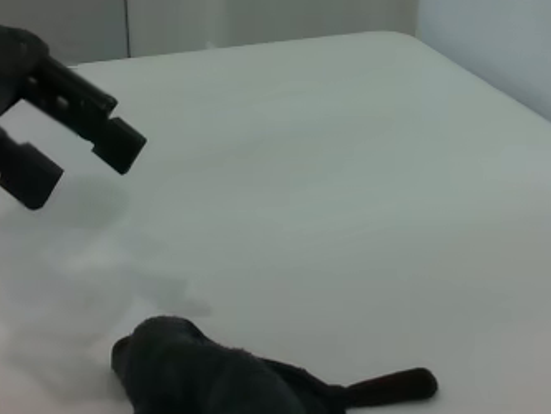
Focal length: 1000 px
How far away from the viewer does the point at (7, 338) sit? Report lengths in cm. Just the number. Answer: 46.7
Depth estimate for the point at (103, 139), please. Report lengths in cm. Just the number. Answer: 45.9
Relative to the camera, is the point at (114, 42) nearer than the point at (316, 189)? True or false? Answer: false
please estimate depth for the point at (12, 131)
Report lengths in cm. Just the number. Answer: 66.2
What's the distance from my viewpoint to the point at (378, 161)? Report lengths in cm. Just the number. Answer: 64.6
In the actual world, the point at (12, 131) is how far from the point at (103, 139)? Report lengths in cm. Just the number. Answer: 22.4
